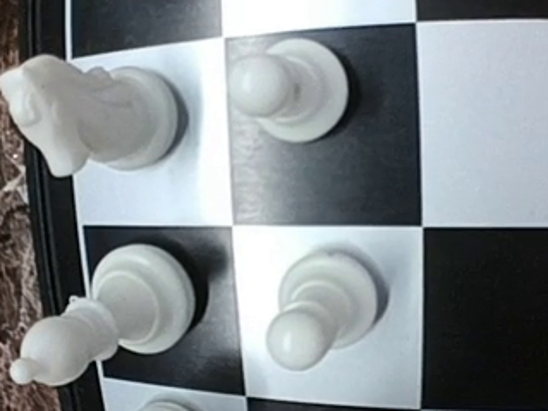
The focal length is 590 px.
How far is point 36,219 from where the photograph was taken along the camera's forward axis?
0.113 meters

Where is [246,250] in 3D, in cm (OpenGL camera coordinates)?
(-0.5, -0.7, -9.9)

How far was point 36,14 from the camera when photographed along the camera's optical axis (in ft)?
0.349

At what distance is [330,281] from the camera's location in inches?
3.47

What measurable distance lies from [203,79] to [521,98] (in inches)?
2.00

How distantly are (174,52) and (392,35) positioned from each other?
0.121 ft

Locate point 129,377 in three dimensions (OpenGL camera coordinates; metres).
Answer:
(-0.029, -0.034, -0.111)

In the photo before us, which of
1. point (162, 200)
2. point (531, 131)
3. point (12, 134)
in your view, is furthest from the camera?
point (12, 134)

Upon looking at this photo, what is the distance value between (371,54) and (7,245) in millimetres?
102

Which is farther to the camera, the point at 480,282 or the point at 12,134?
the point at 12,134

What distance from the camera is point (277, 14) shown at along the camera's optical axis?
0.091 meters

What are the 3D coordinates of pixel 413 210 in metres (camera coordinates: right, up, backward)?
(0.021, -0.001, -0.089)

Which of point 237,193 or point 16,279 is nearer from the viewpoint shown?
point 237,193

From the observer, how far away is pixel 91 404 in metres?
0.116

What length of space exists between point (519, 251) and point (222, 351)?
0.054m

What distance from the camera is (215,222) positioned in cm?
10.0

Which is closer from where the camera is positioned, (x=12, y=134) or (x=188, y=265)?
(x=188, y=265)

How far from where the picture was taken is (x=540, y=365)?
3.37 inches

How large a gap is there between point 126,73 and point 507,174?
0.063m

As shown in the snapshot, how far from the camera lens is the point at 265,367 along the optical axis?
0.101 meters

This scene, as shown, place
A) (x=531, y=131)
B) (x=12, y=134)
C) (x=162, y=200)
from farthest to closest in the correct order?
(x=12, y=134) > (x=162, y=200) > (x=531, y=131)

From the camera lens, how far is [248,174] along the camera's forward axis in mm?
96

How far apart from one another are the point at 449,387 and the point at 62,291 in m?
0.076
